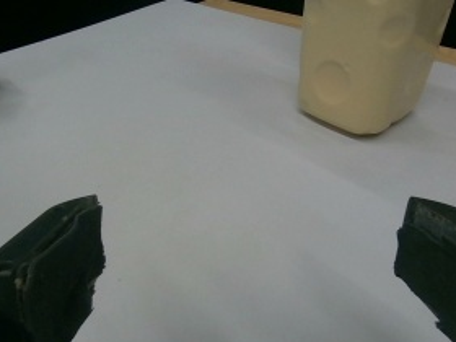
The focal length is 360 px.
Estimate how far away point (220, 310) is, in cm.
18.4
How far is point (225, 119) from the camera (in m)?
0.319
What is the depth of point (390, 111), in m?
0.266
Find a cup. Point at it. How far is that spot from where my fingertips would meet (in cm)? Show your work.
Where the fingertips would meet: at (240, 215), depth ≈ 11.2 cm
Cup: at (368, 65), depth ≈ 23.9 cm
Forward = object depth − fingertip depth = 23.9 − 11.2 = 12.7 cm
Right of the fingertips ≈ 9.7 cm
Down from the fingertips ≈ -9.4 cm
Straight-line distance = √(forward² + right² + down²) = √(12.7² + 9.7² + (-9.4)²) = 18.5 cm
